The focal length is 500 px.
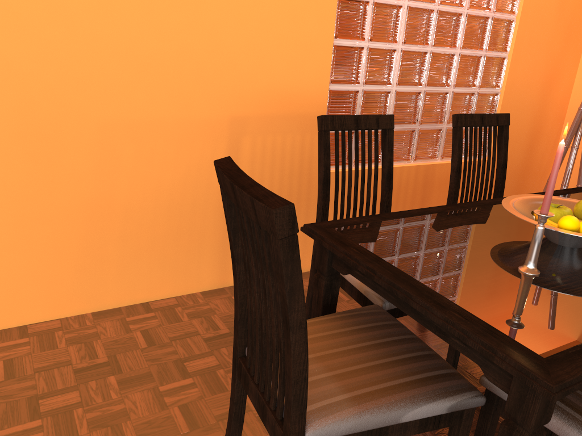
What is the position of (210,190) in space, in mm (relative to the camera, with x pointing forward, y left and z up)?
(1940, 309, 106)

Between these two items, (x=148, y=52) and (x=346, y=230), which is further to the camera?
(x=148, y=52)

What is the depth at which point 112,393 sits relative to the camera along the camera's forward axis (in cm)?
147

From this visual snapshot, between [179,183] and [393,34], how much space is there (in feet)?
3.62

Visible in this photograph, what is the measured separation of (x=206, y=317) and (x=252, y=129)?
2.42ft

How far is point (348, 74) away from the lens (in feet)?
6.89

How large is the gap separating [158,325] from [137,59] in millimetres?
922

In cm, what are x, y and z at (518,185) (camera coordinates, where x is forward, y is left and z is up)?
(291, -131, 19)

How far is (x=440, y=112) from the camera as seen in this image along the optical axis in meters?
2.43

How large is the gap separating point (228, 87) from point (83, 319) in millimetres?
991

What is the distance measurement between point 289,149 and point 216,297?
2.19ft

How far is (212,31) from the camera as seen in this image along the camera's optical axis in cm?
174

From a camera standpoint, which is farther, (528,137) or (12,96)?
(528,137)

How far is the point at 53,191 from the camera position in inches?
65.1

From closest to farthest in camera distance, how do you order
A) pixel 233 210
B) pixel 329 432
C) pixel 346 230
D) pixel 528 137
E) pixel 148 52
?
1. pixel 329 432
2. pixel 233 210
3. pixel 346 230
4. pixel 148 52
5. pixel 528 137

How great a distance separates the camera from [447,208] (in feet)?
4.84

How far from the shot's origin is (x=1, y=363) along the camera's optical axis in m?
1.55

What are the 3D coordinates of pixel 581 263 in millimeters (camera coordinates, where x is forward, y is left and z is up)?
(1152, -663, -105)

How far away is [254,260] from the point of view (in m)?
0.88

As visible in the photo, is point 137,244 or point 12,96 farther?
point 137,244

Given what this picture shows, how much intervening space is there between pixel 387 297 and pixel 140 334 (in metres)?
1.03

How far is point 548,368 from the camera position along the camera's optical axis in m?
0.75

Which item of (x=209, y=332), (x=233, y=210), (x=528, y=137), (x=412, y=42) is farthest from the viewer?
(x=528, y=137)
